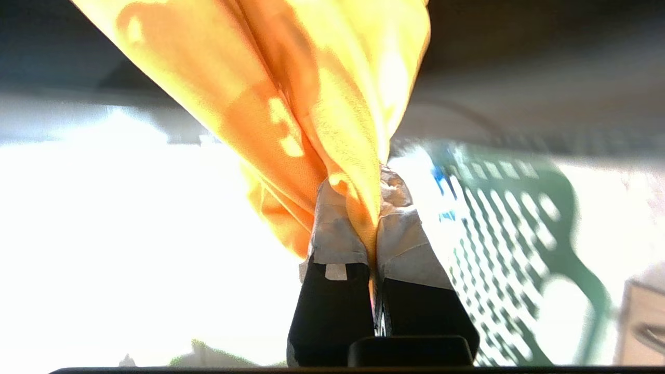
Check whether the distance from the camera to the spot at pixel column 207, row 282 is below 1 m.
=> Yes
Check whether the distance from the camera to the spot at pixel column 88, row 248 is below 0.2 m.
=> No
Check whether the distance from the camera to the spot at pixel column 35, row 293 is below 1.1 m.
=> Yes
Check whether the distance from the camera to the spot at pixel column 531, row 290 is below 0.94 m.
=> Yes
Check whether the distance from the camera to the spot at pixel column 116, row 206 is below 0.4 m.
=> No
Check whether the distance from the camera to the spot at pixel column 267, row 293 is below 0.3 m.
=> No
